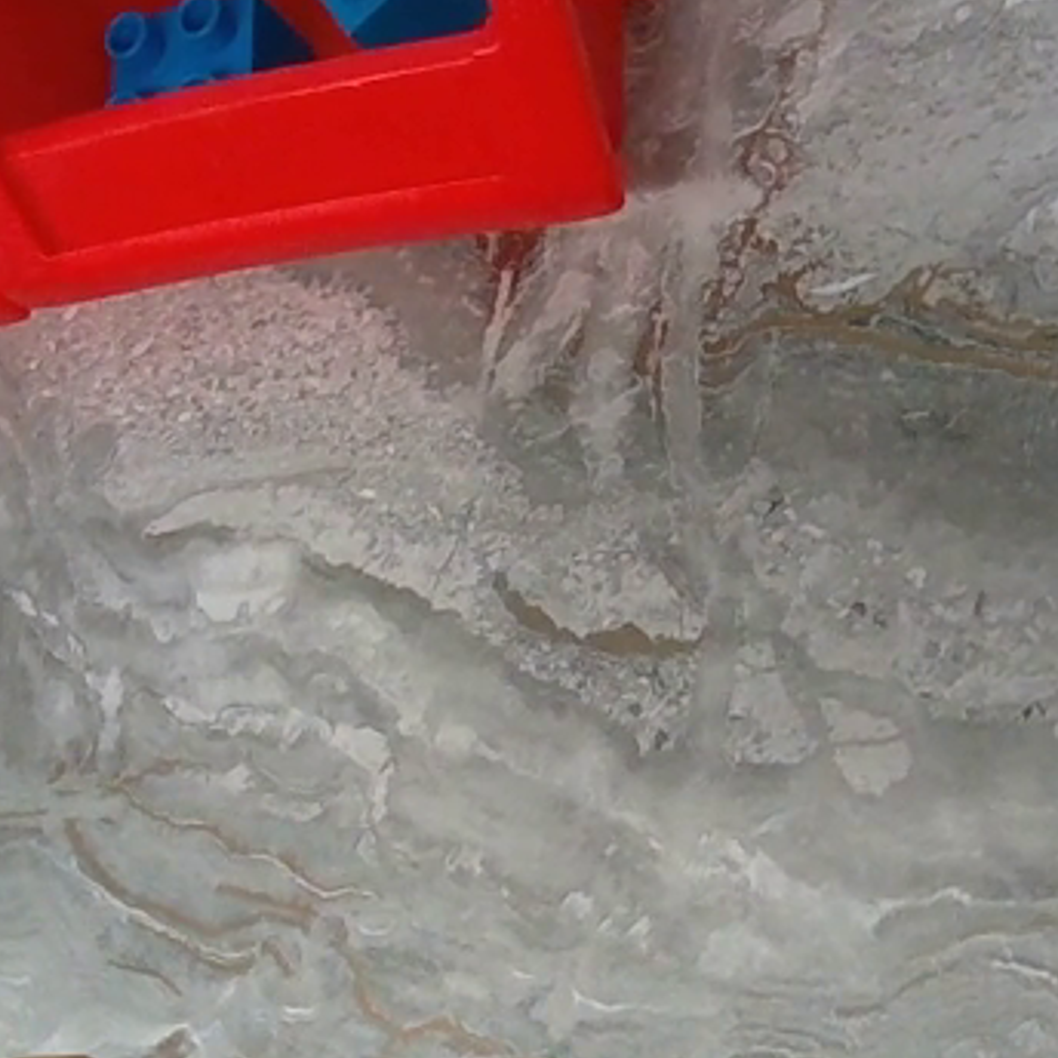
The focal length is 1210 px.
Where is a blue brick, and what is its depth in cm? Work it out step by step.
Position in the image: (219, 35)
Edges: (112, 58), (283, 19)
Apparent size = √((283 − 112)² + (58 − 19)²) = 175 px
Real size ≈ 3.2 cm
Distance = focal length × real size / apparent size = 1210 × 3.2 / 175 = 22.1 cm
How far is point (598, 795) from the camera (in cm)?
20.1
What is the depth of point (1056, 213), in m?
0.187
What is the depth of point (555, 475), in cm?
21.1
